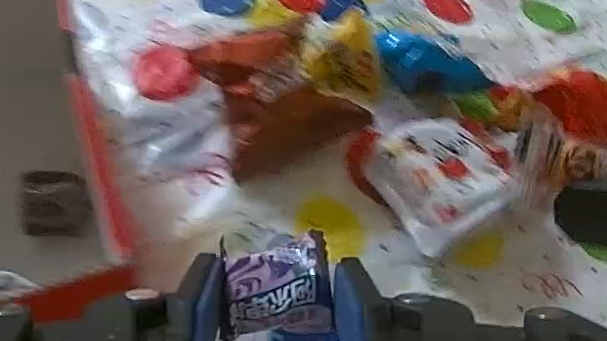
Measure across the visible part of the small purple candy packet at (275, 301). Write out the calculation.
Real span ≈ 2.0 cm
Edges: (271, 248), (278, 332)
Span in pixels = √((278 - 271)² + (332 - 248)²) = 84 px
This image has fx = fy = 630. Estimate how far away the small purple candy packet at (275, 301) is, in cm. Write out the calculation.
Depth = focal length · real span / span in pixels = 630 · 2.0 / 84 = 15.0 cm
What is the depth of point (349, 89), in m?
0.407
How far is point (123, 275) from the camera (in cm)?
18.9
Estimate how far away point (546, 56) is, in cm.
46.7
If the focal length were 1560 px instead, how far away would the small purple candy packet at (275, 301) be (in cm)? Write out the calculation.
Depth = focal length · real span / span in pixels = 1560 · 2.0 / 84 = 37.1 cm
